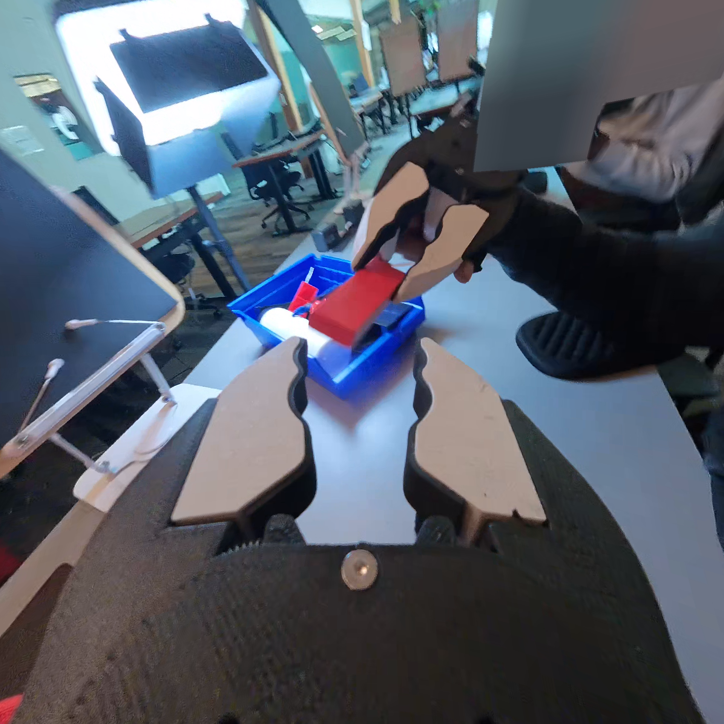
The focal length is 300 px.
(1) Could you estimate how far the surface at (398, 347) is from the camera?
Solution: 523 millimeters
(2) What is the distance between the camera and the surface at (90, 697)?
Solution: 38 millimeters
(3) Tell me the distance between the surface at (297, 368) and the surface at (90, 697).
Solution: 78 millimeters
